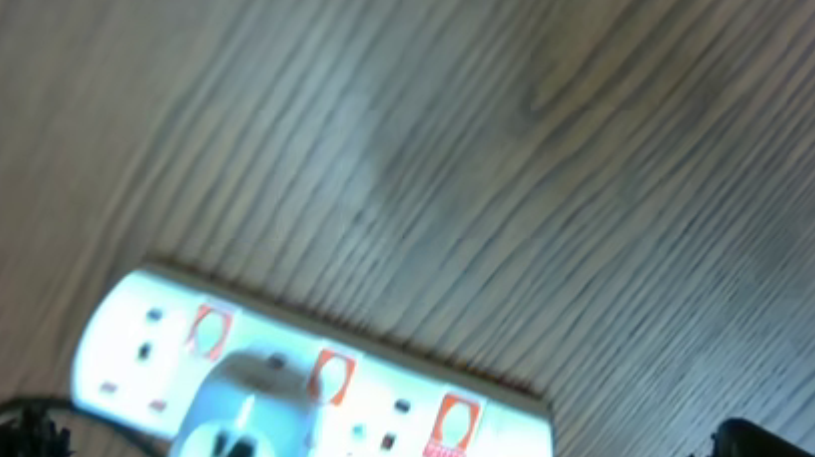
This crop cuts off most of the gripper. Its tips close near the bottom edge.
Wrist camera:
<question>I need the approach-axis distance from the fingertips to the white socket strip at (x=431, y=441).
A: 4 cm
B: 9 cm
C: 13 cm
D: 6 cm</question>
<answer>C: 13 cm</answer>
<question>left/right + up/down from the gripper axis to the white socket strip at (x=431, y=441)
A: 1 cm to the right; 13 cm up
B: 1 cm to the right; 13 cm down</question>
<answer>B: 1 cm to the right; 13 cm down</answer>
